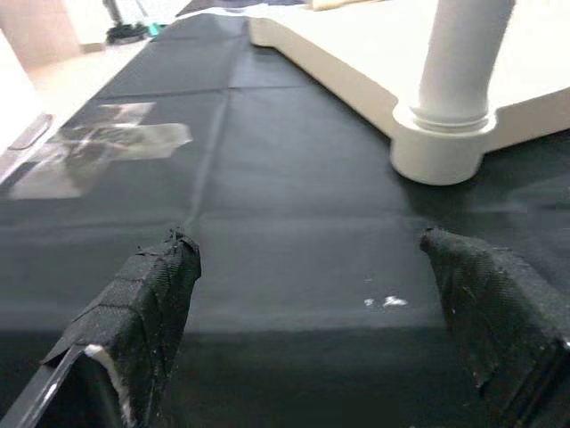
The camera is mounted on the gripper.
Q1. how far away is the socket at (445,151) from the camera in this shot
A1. 8.1 inches or so.

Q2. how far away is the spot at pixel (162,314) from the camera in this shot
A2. 3.0 inches or so.

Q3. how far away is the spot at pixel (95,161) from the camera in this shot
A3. 10.8 inches or so.

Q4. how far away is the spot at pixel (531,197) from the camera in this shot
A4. 8.1 inches or so.

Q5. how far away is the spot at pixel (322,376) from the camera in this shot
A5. 6.0 inches or so.

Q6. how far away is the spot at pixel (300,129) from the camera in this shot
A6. 11.5 inches or so.

